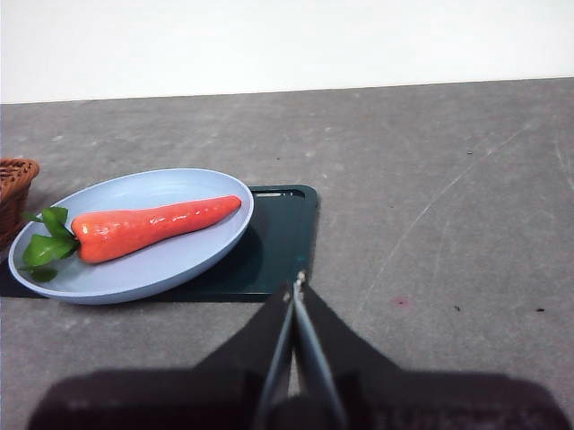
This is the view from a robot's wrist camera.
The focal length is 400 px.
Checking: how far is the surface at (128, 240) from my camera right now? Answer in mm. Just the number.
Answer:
331
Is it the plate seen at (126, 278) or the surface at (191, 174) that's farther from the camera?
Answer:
surface at (191, 174)
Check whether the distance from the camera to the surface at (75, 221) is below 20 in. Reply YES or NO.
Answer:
YES.
